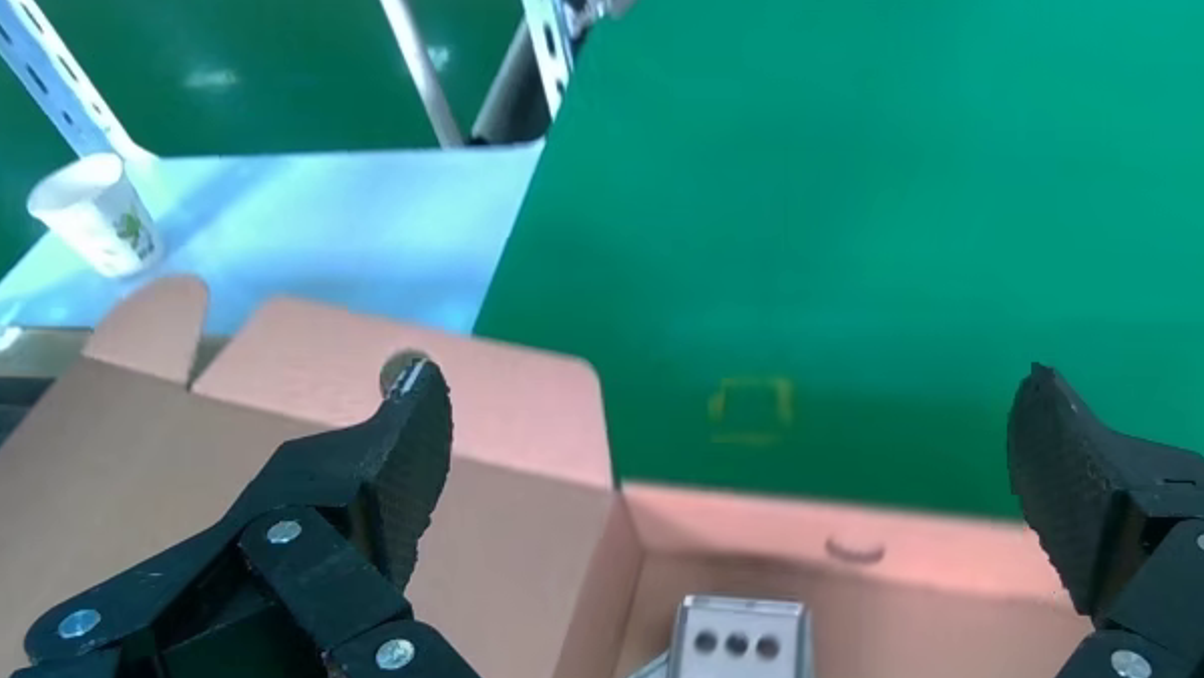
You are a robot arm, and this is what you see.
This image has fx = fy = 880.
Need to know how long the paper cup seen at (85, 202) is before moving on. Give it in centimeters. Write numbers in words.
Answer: nine centimetres
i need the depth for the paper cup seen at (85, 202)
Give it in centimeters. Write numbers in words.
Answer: sixty-eight centimetres
